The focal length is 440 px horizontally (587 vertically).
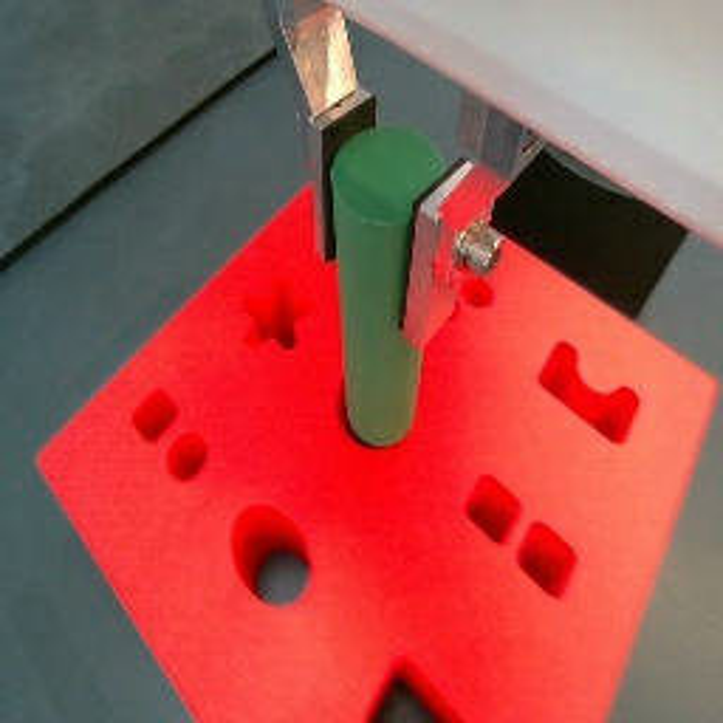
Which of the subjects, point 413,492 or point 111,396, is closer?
point 413,492

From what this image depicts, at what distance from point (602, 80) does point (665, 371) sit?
19.2 cm

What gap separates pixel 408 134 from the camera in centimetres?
13.1

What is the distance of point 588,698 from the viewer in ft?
0.505

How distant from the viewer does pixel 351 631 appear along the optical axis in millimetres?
166

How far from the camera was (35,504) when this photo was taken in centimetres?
24.3

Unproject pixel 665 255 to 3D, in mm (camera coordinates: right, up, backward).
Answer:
(180, 47, -253)

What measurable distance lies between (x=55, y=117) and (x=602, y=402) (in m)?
0.395

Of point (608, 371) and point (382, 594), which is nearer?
point (382, 594)

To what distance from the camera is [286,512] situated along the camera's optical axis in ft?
0.610

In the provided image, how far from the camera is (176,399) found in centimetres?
21.1

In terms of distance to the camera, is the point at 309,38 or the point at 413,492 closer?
the point at 309,38

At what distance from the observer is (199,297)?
0.780 ft

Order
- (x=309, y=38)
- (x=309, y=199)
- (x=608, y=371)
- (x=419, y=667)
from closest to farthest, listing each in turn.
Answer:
1. (x=309, y=38)
2. (x=419, y=667)
3. (x=608, y=371)
4. (x=309, y=199)

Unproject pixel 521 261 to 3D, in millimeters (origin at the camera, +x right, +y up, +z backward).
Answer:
(92, 43, -242)

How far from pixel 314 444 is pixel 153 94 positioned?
29.9cm

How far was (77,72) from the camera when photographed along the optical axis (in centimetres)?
33.7

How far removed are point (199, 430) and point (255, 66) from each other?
1.072 ft

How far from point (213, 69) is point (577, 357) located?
35.5 cm

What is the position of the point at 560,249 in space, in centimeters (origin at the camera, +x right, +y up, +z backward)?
(14.0, 5.8, -29.7)

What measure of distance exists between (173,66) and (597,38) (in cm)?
39.9

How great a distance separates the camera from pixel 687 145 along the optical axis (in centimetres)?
5.7

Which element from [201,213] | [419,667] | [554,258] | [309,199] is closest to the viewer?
[419,667]
